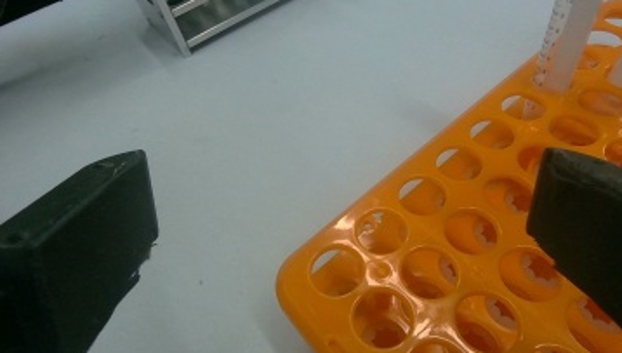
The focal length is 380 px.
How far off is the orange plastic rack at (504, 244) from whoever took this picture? ~5.1 inches
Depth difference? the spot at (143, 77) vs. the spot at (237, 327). ~6.0 inches
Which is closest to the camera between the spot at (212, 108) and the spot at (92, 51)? the spot at (212, 108)
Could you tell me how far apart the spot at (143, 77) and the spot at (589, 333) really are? ~13.6 inches
